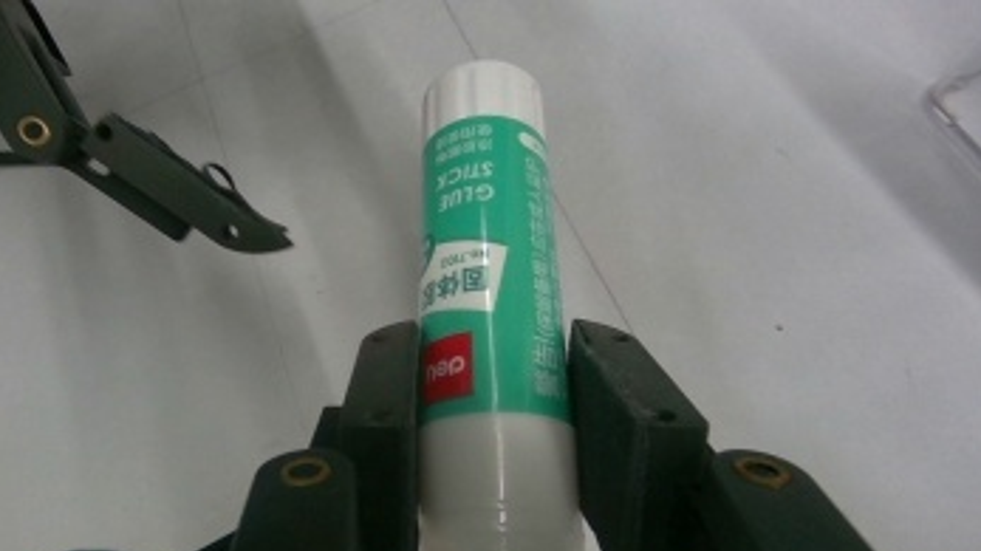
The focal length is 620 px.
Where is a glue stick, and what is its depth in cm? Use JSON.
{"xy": [501, 524], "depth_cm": 7.7}
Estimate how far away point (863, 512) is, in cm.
13.7
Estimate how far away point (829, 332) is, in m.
0.152
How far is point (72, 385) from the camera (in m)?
0.190
